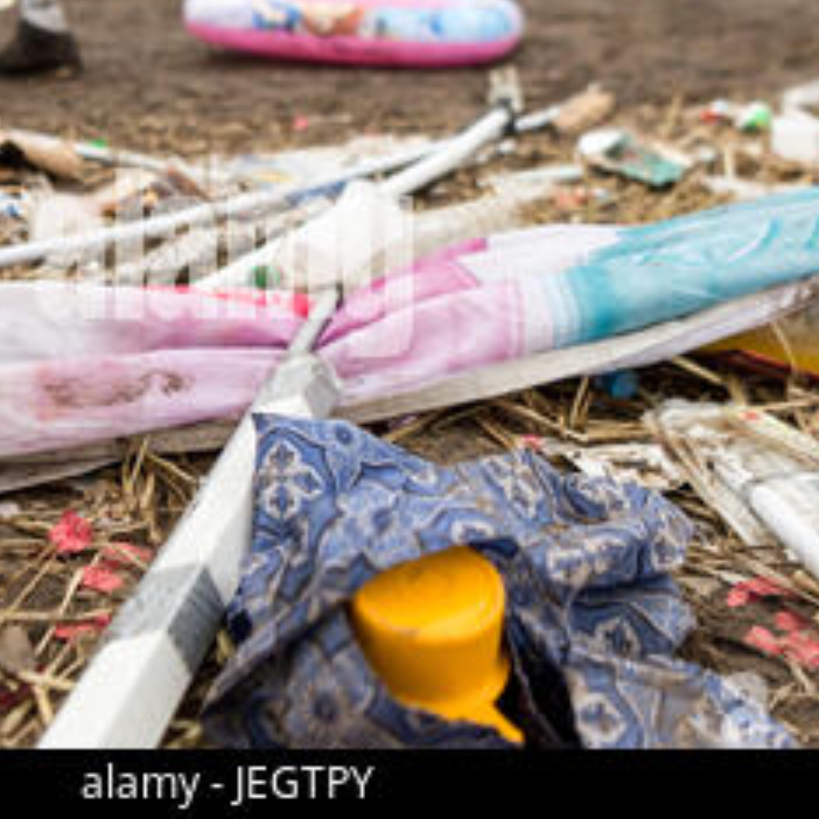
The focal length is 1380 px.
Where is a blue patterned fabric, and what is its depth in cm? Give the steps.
Location: (544, 572)
Opposite edges: (250, 565), (789, 740)
Size in pixels = √((789 − 250)² + (740 − 565)²) = 567 px
Actual size ≈ 26.8 cm
Depth = focal length × actual size ÷ size in pixels = 1380 × 26.8 ÷ 567 = 65.2 cm
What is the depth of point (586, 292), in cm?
90.8
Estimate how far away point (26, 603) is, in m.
0.743
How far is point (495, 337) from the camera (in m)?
0.891
